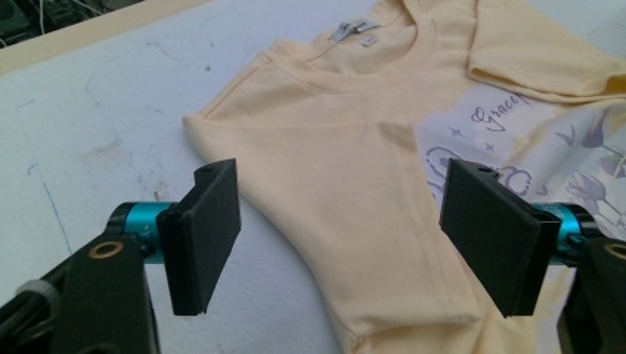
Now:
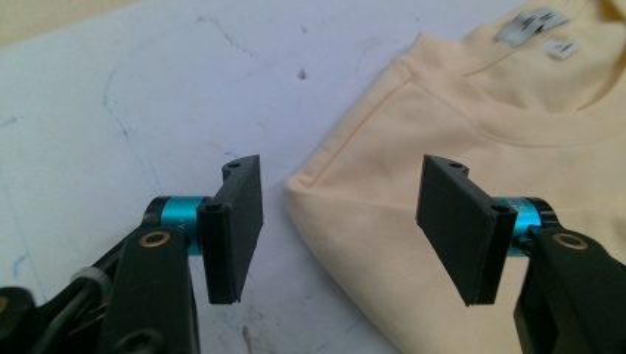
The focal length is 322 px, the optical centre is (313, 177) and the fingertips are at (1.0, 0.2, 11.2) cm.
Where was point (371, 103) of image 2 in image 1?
[241, 76]
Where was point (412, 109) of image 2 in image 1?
[265, 77]
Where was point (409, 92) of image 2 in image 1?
[265, 68]
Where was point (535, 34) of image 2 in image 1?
[353, 34]
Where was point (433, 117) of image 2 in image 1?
[278, 80]
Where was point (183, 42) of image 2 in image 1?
[137, 56]
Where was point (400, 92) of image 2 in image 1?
[260, 69]
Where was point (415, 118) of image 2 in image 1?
[267, 81]
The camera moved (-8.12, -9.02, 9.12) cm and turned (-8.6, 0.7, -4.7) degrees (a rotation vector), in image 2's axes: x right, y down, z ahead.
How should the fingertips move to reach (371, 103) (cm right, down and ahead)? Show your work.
Match in image 1: (241, 76)
Lens distortion: small
Without the rotation = (241, 76) rotated by (8.6, -0.7, 4.7) degrees = (243, 13)
Disparity in x = 243 - 371 = -128 px
Pixels from centre = 243 - 313 = -70 px
Depth = (focal length * move right - pixels from centre * move ahead) / disparity = (322 * (-8.12) - (-70) * 9.12) / (-128) = (-2614.64 - (-638.4)) / (-128) = -1976.24 / (-128) = 15.4 cm
Right of the camera = (x - centre x) * depth / focal length = (371 - 313) * 15.4 / 322 = 2.8 cm
Down from the camera = (y - centre y) * depth / focal length = (103 - 177) * 15.4 / 322 = -3.5 cm
From the fingertips = (right, down, depth) - fingertips = (2.8, -3.5, 15.4) - (1.0, 0.2, 11.2) = (1.8, -3.7, 4.2) cm
Would the fingertips close on that exact spot? no
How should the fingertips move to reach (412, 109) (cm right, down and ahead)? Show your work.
Match in image 1: (265, 77)
Lens distortion: small
Without the rotation = (265, 77) rotated by (8.6, -0.7, 4.7) degrees = (269, 17)
Disparity in x = 269 - 412 = -143 px
Pixels from centre = 269 - 313 = -44 px
Depth = (focal length * move right - pixels from centre * move ahead) / disparity = (322 * (-8.12) - (-44) * 9.12) / (-143) = (-2614.64 - (-401.28)) / (-143) = -2213.36 / (-143) = 15.5 cm
Right of the camera = (x - centre x) * depth / focal length = (412 - 313) * 15.5 / 322 = 4.8 cm
Down from the camera = (y - centre y) * depth / focal length = (109 - 177) * 15.5 / 322 = -3.3 cm
From the fingertips = (right, down, depth) - fingertips = (4.8, -3.3, 15.5) - (1.0, 0.2, 11.2) = (3.8, -3.5, 4.3) cm
Would the fingertips close on that exact spot? no
